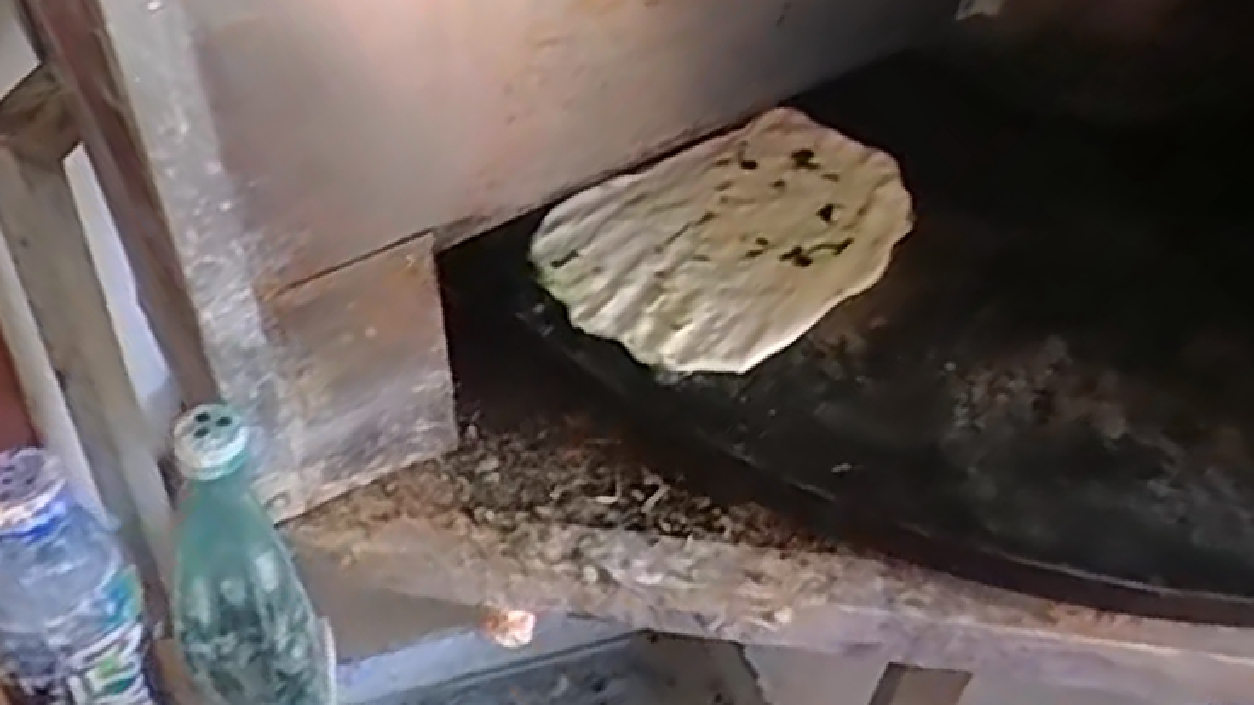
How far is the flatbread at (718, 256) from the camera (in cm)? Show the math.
Edges: (569, 321), (902, 179)
Physical span ≈ 23.4 cm
Span in pixels = √((902 − 569)² + (321 − 179)²) = 362 px
Focal length ≈ 1110 px
Depth = focal length × physical span ÷ span in pixels = 1110 × 23.4 ÷ 362 = 71.8 cm
